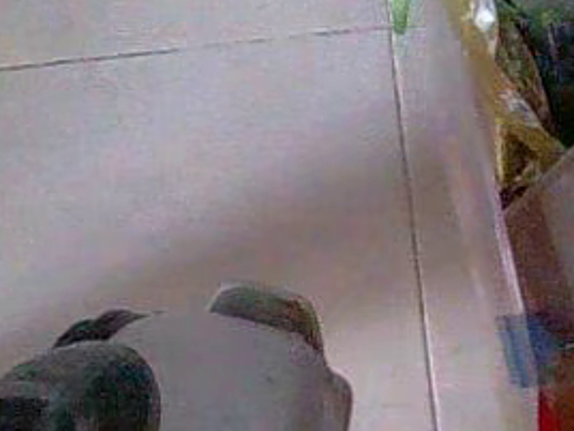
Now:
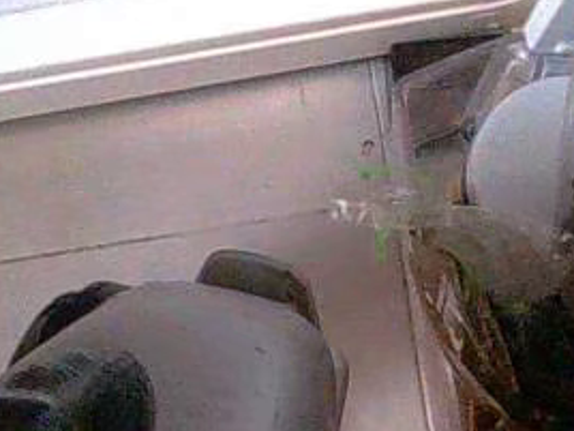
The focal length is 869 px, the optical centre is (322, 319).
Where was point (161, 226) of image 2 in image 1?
[160, 41]
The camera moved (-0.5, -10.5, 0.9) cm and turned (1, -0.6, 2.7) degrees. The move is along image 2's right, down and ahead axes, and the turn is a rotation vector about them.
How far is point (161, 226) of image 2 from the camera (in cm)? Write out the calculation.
In image 1: (160, 41)
Lens distortion: small
Without the rotation = (160, 41) rotated by (-1, 0.6, -2.7) degrees = (158, 66)
Parallax in y = 66 − 226 = -160 px
Pixels from centre = 66 − 319 = -253 px
Depth = (focal length × move down − pixels from centre × move ahead) ÷ parallax = (869 × (-10.5) − (-253) × 0.9) ÷ (-160) = (-9124.5 − (-227.7)) ÷ (-160) = -8896.8 ÷ (-160) = 55.6 cm
